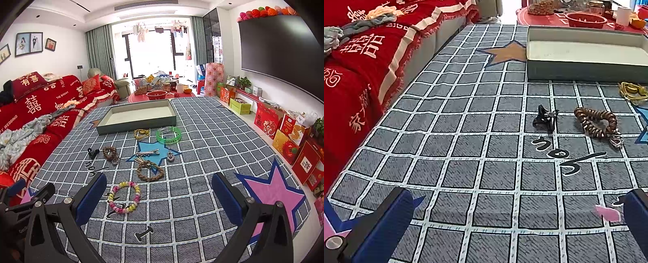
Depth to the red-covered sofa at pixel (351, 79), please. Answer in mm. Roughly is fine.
837
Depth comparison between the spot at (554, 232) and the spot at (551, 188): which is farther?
spot at (551, 188)
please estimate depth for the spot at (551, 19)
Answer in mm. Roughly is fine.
1163
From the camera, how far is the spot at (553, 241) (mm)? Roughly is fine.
184
